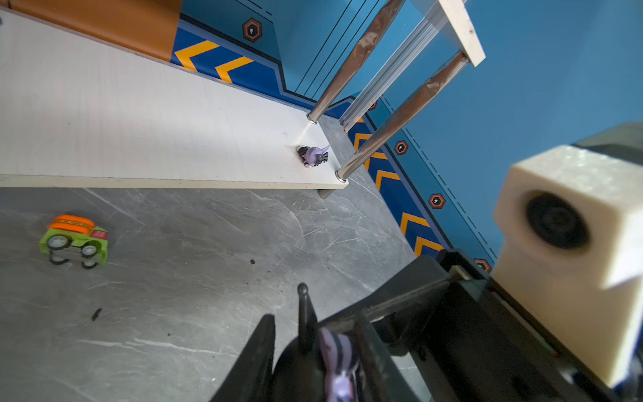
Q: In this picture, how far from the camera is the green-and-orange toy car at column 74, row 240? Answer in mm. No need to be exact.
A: About 208 millimeters.
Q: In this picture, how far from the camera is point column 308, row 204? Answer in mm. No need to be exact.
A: About 476 millimeters.
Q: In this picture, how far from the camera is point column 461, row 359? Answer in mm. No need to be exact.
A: About 118 millimeters.
